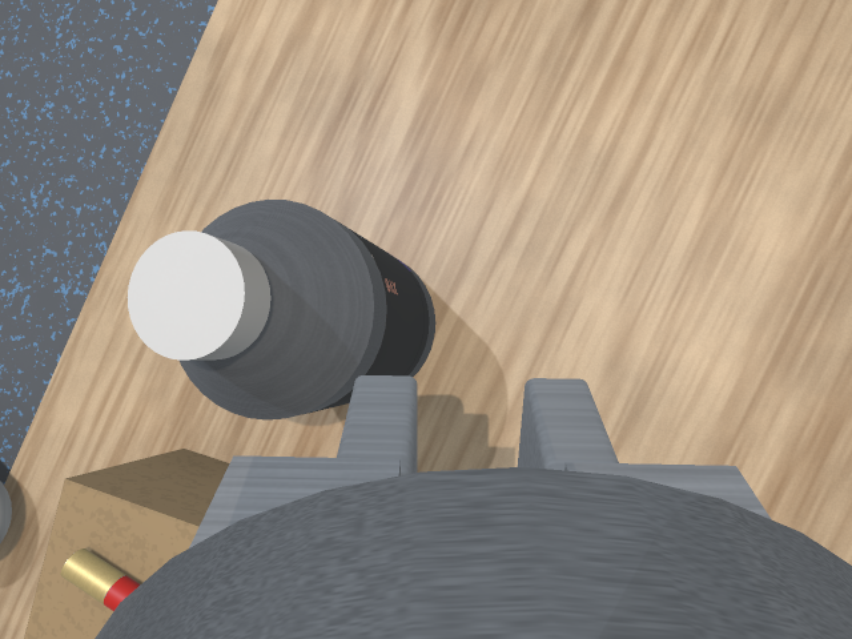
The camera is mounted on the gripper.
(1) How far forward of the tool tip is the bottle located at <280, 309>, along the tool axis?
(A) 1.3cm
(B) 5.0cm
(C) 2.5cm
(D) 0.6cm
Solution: B
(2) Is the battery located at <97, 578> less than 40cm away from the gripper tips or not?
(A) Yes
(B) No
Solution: A
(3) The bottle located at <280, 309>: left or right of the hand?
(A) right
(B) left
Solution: B
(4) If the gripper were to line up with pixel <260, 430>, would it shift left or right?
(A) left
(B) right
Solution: A
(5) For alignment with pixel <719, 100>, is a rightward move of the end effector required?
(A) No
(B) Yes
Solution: B
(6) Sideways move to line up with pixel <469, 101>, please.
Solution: 0.7cm right
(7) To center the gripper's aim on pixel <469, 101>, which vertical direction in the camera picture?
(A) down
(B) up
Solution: B
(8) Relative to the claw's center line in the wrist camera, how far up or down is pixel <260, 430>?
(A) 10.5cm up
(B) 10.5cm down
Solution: B
